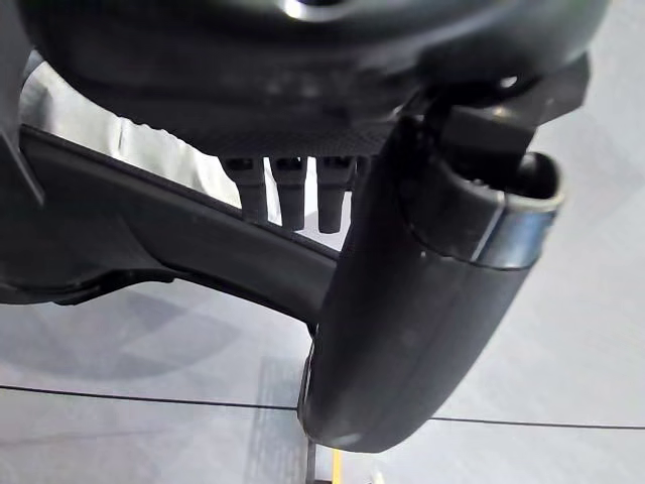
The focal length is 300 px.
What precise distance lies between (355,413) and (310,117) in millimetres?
64

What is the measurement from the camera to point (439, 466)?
685mm

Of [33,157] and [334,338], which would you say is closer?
[334,338]

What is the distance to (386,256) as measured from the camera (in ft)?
0.174

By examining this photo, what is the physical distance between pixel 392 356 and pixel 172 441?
2.489ft

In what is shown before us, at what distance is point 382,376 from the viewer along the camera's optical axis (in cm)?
6.3

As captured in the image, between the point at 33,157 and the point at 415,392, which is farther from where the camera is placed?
the point at 33,157

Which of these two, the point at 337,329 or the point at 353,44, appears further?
the point at 337,329

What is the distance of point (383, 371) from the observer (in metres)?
0.063

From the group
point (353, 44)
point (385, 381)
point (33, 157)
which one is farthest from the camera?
point (33, 157)

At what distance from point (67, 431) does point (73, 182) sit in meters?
0.645

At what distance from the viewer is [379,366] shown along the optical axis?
0.205 feet

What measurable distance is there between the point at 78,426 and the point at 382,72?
866 mm

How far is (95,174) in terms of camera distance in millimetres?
239

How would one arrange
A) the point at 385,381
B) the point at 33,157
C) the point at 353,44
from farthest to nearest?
1. the point at 33,157
2. the point at 385,381
3. the point at 353,44

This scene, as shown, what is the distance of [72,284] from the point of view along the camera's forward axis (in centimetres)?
46.5

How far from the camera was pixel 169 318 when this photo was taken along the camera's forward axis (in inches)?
30.21

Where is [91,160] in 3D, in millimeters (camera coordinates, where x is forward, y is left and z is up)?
(240, 193, 73)

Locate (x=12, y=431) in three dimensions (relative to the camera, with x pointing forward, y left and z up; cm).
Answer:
(58.8, 64.6, -35.3)

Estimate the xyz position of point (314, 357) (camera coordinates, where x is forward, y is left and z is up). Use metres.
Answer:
(0.076, 0.005, -0.026)

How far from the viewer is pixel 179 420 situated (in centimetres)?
64.9

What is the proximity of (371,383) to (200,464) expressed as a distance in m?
0.733

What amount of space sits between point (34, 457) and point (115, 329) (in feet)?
0.887
